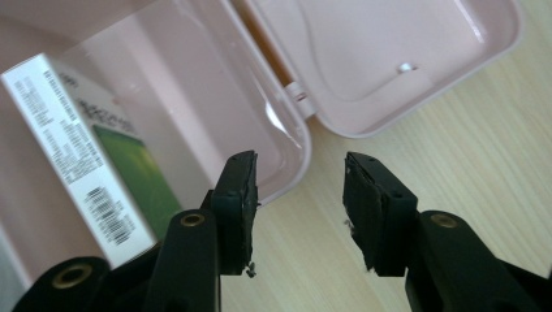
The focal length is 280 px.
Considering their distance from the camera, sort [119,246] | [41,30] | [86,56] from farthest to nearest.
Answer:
[86,56]
[41,30]
[119,246]

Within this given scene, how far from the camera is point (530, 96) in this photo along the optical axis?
28.4cm

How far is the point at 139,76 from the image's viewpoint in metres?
0.27

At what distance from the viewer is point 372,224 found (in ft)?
0.26

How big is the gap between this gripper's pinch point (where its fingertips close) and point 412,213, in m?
0.05

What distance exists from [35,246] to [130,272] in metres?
0.12

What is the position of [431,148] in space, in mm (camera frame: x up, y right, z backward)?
(7, 154, -277)

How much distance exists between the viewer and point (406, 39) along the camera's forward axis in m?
0.19

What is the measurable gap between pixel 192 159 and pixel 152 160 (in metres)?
0.04

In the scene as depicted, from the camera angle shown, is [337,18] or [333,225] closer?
[337,18]

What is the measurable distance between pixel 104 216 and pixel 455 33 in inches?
10.14

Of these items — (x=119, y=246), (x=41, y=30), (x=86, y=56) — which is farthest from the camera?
(x=86, y=56)

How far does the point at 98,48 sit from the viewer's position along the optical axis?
26.9 cm

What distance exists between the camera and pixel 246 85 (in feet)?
0.90

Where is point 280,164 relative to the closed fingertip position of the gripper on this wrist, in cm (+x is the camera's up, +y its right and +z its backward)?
(-0.2, -0.4, -15.9)

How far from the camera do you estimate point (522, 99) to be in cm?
28.3

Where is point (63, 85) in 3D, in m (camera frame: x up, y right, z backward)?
(0.044, -0.131, -0.173)

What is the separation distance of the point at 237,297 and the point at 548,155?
0.34 metres

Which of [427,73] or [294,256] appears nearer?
[427,73]

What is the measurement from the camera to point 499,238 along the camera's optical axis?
10.84 inches

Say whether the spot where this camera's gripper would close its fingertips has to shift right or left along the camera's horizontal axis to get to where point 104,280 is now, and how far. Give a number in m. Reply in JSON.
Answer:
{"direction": "left", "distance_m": 0.042}

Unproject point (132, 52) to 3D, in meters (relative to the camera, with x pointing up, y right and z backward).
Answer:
(0.099, -0.138, -0.270)

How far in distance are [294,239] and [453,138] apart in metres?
0.19

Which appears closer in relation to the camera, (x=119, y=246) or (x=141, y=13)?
(x=119, y=246)

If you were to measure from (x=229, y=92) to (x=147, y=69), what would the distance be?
0.08m

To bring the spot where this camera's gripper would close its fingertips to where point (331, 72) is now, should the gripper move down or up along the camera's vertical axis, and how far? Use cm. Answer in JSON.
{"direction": "up", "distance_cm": 5.9}

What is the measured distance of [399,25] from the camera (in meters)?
0.19
